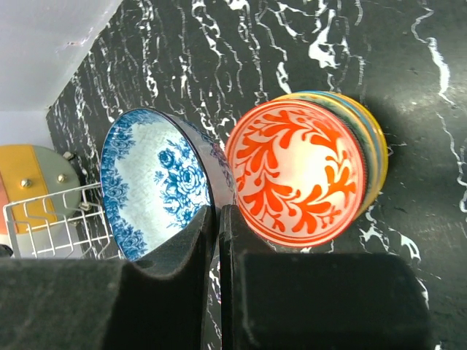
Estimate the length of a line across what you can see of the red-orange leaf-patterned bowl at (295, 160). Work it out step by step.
Actual size ≈ 11.1 cm
Edge pixels: (281, 101), (315, 245)
Size in pixels = sqrt((315 - 281)^2 + (245 - 101)^2) = 148 px
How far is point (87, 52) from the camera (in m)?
0.66
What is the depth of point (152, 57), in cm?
49.9
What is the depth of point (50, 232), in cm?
71.7
